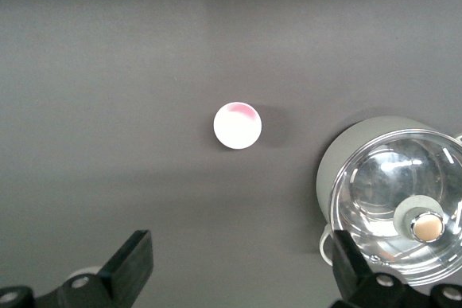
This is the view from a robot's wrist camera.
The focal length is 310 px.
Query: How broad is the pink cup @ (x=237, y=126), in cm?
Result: Roughly 8.1 centimetres.
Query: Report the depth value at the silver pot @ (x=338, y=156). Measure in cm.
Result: Roughly 49.7 centimetres.
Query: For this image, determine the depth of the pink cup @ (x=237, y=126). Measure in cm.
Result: Roughly 53.0 centimetres.
